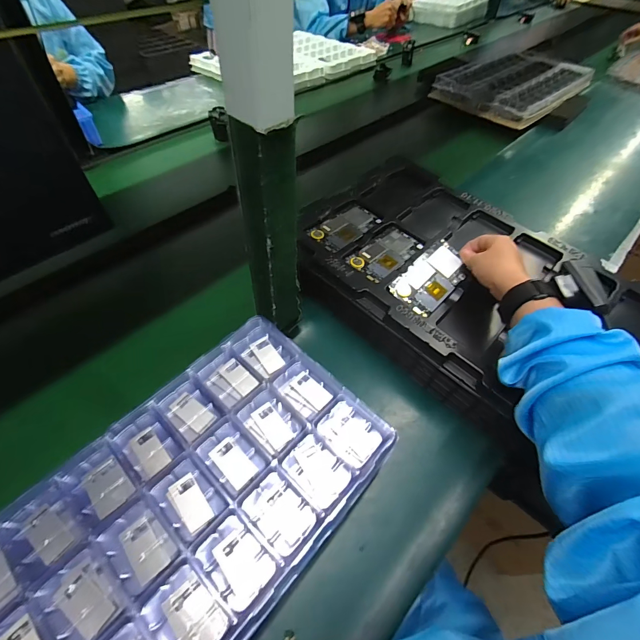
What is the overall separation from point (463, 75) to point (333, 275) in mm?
967

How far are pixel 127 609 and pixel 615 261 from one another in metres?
0.91

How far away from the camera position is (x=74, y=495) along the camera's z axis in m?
0.30

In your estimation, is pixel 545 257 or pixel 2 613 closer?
pixel 2 613

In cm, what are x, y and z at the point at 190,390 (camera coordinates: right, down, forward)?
(-13.4, 7.3, 35.8)

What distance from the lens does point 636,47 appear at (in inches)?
55.31

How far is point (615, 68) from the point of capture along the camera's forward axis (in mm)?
1256

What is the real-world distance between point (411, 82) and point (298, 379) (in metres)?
1.41

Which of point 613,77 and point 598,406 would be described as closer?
point 598,406

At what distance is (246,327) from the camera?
40.2 cm

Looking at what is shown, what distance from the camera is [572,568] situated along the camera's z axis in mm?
229

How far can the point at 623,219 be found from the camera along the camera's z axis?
783 mm

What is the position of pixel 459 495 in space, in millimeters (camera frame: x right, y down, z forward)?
(164, 205, 403)

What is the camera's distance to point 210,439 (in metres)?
0.33

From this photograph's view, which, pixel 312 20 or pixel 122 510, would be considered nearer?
pixel 122 510

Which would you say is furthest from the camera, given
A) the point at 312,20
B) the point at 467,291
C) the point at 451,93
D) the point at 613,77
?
the point at 312,20

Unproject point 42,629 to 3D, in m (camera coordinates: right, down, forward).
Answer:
(-0.198, 0.221, 0.245)

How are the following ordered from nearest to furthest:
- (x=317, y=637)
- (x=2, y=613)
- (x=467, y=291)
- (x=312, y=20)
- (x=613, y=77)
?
(x=2, y=613), (x=317, y=637), (x=467, y=291), (x=613, y=77), (x=312, y=20)

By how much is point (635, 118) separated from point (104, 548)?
1911mm

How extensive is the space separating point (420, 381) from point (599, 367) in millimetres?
218

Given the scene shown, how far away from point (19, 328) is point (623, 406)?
0.81m

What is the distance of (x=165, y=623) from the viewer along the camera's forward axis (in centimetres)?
25.2

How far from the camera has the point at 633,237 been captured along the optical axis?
732 millimetres
